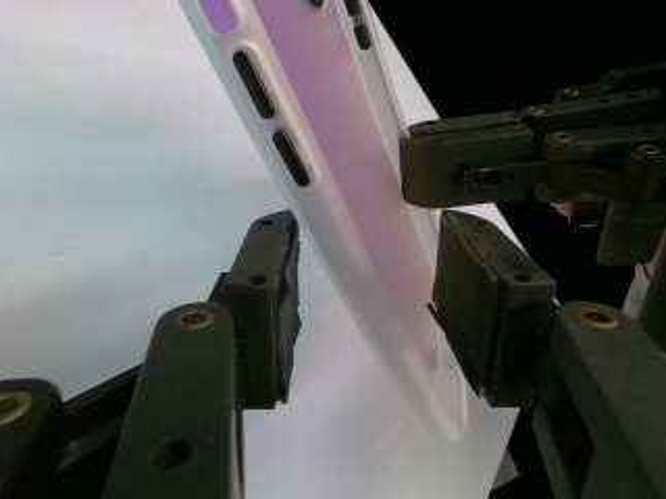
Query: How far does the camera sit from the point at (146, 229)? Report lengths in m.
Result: 0.18 m
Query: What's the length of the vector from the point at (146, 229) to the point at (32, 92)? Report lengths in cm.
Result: 6 cm
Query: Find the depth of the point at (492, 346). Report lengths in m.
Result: 0.08 m
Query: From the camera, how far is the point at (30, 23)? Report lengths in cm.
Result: 18 cm
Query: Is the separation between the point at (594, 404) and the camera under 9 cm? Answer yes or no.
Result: yes
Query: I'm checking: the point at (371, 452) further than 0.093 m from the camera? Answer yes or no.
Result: yes
